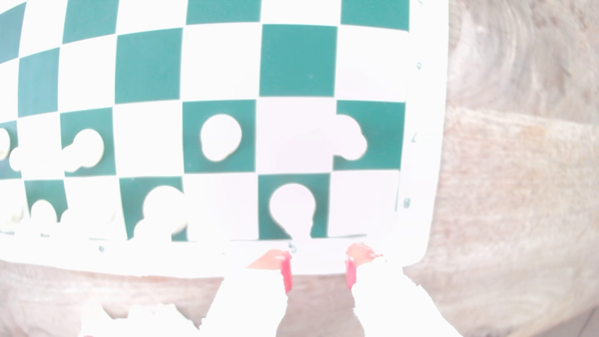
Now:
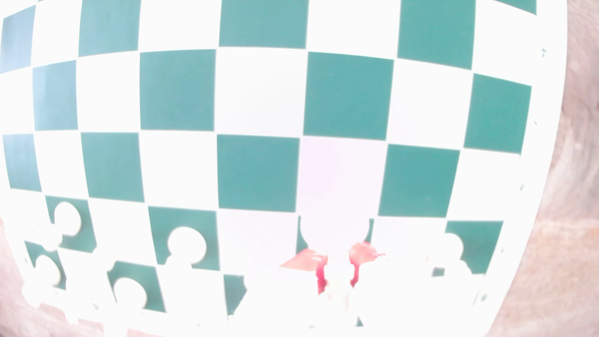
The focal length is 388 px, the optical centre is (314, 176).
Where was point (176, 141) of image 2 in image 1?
[86, 48]
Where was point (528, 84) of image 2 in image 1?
out of view
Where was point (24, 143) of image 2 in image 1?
out of view
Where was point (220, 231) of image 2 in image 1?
[117, 128]
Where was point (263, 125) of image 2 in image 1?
[153, 21]
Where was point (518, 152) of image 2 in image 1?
[405, 29]
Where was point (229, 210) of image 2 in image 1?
[124, 105]
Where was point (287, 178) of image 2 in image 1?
[172, 65]
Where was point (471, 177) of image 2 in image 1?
[355, 53]
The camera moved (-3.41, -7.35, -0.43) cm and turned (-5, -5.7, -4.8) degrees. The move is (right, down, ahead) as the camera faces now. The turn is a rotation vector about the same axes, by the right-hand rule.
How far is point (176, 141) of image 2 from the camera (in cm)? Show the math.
Match in image 1: (86, 48)
Lens distortion: too large to triangulate
Estimated depth ~ 16.2 cm
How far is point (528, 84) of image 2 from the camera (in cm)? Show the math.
Match in image 1: out of view, so can't triangulate
Estimated depth ~ 15.9 cm
